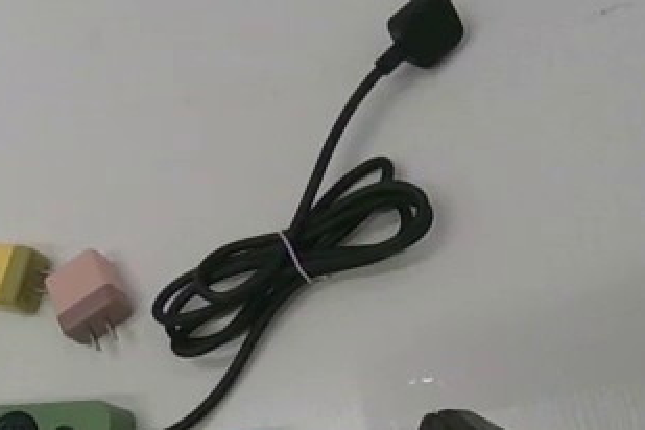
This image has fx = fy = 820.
Turning the photo upside down by flipping it top to bottom, on which side would the pink plug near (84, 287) appear, right or left?
left
If the pink plug were pushed a little toward the left edge of the frame, would it get farther from the centre?
yes
